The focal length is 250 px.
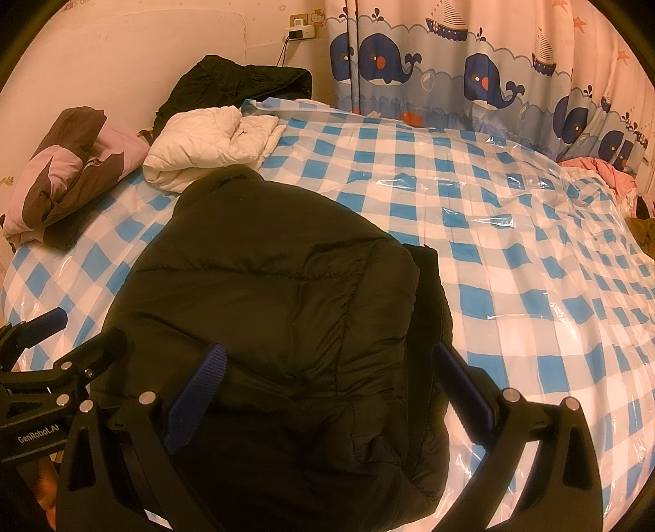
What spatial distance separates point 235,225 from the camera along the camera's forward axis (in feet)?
0.631

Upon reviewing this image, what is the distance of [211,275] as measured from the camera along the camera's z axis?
163mm

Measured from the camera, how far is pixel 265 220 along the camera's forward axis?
7.66 inches

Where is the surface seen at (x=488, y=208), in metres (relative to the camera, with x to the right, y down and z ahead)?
(0.362, -0.150, 0.474)

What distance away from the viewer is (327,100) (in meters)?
0.901

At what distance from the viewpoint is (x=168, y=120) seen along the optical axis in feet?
1.778

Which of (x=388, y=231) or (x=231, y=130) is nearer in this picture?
(x=388, y=231)

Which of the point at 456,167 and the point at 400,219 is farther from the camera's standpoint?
the point at 456,167

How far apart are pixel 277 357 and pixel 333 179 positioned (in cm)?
49.8

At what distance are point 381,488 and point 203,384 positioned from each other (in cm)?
10.6

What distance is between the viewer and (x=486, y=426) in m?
0.057

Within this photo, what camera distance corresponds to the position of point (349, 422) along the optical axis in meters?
0.119

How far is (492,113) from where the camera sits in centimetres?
64.7

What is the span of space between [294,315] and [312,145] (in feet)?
2.004

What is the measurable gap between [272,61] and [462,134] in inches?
33.98

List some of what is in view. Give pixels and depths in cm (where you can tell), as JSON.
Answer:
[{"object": "whale curtain", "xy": [471, 69]}, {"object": "black puffer jacket", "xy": [278, 294], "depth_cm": 15.7}, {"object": "bed", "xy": [512, 253], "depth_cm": 36.4}]

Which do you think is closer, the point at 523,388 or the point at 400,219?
the point at 523,388

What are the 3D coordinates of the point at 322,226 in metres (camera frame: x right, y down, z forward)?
(-0.004, -0.038, 0.193)
